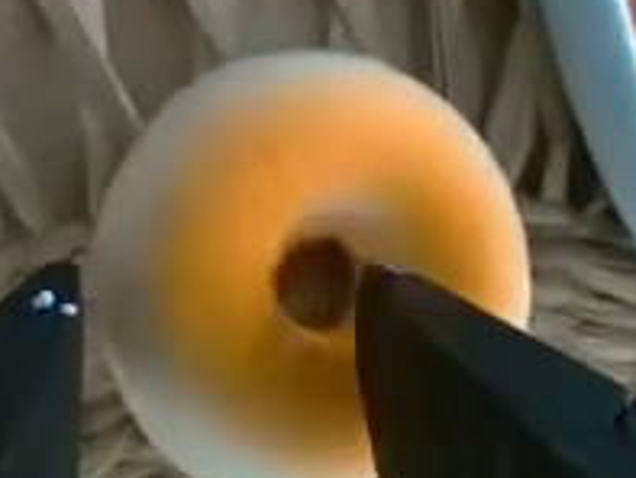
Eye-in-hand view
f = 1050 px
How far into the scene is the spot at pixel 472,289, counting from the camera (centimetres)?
Its depth is about 11.1 centimetres.
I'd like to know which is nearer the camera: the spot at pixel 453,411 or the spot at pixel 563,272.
That's the spot at pixel 453,411.
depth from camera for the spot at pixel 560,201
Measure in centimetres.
14.3 centimetres or so.
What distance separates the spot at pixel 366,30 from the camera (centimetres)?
Roughly 13.1 centimetres from the viewpoint.
